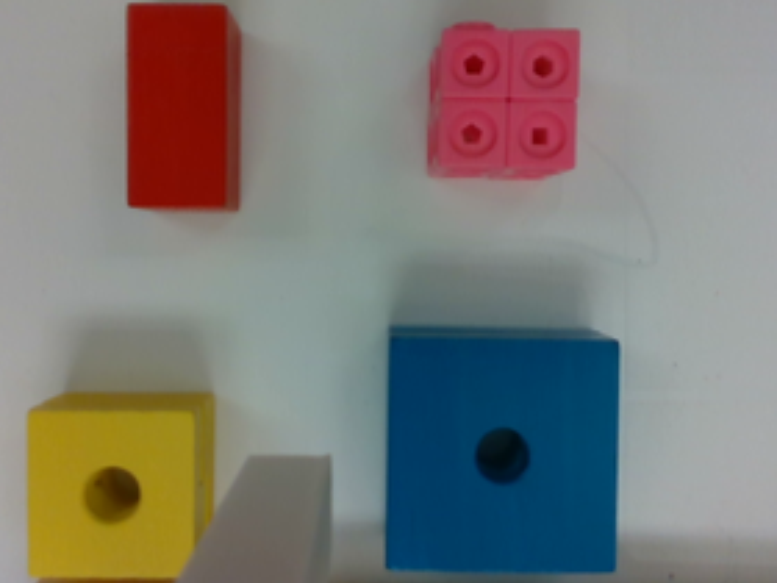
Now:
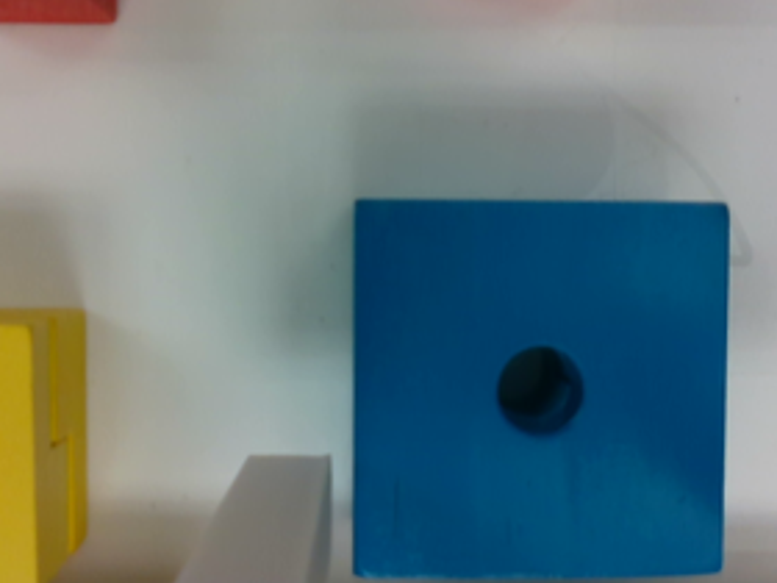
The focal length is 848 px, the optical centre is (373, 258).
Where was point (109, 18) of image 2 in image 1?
[234, 208]
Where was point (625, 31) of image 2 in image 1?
[565, 217]
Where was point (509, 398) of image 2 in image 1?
[486, 456]
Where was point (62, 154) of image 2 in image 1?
[202, 293]
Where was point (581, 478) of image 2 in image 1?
[527, 510]
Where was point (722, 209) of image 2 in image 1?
[616, 344]
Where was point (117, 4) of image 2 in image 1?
[240, 200]
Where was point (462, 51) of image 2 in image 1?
[458, 229]
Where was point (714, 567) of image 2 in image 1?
[610, 568]
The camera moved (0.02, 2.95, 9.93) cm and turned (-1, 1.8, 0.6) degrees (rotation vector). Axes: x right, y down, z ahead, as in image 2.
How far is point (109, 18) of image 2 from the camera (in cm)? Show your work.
In image 1: (234, 208)
Lens distortion: small
Without the rotation = (234, 208) rotated by (1, -1.8, -0.6) degrees = (206, 194)
Shift in y = 194 - 18 = 176 px
Pixels from centre = 194 - 258 = -64 px
Depth = (focal length * move down - pixels from centre * move ahead) / shift = (848 * 2.95 - (-64) * 9.93) / 176 = (2501.6 - (-635.52)) / 176 = 3137.12 / 176 = 17.8 cm
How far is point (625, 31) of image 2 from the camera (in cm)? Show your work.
In image 1: (565, 217)
Lens distortion: small
Without the rotation = (565, 217) rotated by (1, -1.8, -0.6) degrees = (537, 201)
Shift in y = 201 - 31 = 170 px
Pixels from centre = 201 - 258 = -57 px
Depth = (focal length * move down - pixels from centre * move ahead) / shift = (848 * 2.95 - (-57) * 9.93) / 170 = (2501.6 - (-566.01)) / 170 = 3067.61 / 170 = 18.0 cm
